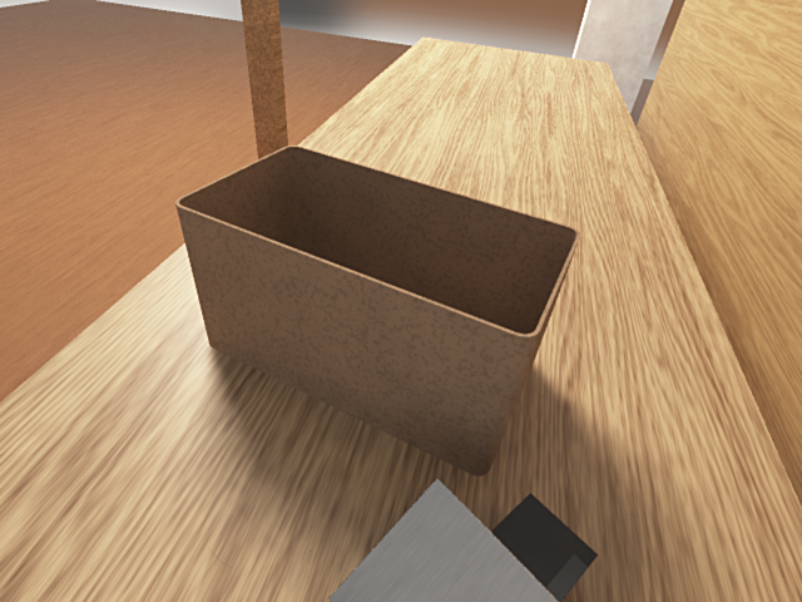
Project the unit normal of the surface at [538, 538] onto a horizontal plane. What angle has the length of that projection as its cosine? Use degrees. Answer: 90°
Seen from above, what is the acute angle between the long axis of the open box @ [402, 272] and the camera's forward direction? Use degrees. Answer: 67°
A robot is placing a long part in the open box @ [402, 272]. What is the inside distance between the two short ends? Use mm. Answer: 269mm
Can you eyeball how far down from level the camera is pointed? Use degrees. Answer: 39°
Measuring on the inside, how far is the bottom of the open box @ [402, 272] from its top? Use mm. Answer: 140mm
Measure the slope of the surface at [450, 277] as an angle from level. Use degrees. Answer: 90°
